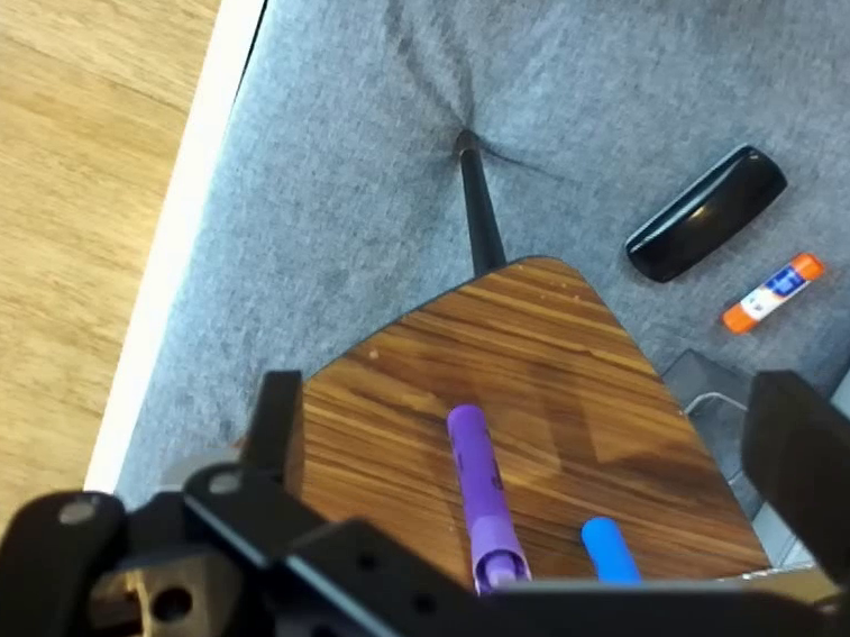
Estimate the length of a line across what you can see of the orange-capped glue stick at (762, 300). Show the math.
Actual size ≈ 11.1 cm
Edges: (728, 327), (817, 259)
Apparent size = √((817 − 728)² + (327 − 259)²) = 112 px
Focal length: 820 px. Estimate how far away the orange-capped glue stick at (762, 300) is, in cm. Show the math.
Distance = focal length × actual size / apparent size = 820 × 11.1 / 112 = 81.3 cm
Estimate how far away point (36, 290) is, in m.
1.394
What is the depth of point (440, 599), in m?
0.086
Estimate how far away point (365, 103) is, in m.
0.814
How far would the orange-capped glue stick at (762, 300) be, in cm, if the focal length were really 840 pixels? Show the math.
Distance = focal length × actual size / apparent size = 840 × 11.1 / 112 = 83.2 cm
